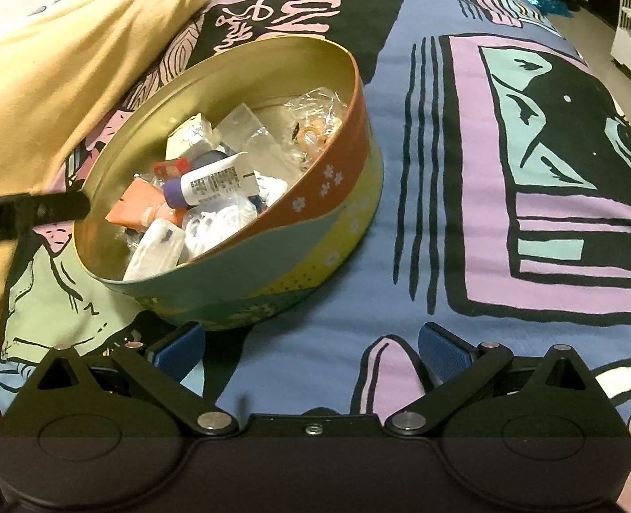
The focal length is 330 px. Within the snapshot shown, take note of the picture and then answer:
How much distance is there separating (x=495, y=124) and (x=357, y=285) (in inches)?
7.07

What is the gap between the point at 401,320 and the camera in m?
0.189

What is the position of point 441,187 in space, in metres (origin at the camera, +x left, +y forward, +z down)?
(-0.091, 0.222, -0.049)

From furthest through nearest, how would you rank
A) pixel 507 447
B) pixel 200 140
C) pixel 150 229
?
1. pixel 200 140
2. pixel 150 229
3. pixel 507 447

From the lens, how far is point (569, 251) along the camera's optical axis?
17.1 cm

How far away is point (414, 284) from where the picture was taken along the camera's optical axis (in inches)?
7.76

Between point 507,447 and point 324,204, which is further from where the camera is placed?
point 324,204

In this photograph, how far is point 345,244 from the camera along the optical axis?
0.702 feet

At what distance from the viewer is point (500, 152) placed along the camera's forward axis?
0.716ft

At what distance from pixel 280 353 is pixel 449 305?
0.109m

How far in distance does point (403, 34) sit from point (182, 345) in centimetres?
41.6

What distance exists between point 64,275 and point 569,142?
1.748ft

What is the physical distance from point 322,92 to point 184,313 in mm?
203

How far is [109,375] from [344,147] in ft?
0.510

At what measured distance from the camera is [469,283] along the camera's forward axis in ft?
0.606

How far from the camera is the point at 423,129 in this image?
0.833 ft

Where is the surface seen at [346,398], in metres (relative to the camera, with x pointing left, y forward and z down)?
(-0.017, 0.174, 0.080)

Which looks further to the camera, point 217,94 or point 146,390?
point 217,94

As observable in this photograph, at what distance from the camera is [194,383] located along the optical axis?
0.212 metres

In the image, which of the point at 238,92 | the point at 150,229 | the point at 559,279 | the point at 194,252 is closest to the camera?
the point at 559,279

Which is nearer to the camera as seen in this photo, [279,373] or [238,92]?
[279,373]

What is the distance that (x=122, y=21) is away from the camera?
43.4 centimetres

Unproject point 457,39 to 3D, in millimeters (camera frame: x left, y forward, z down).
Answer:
(-171, 303, -256)
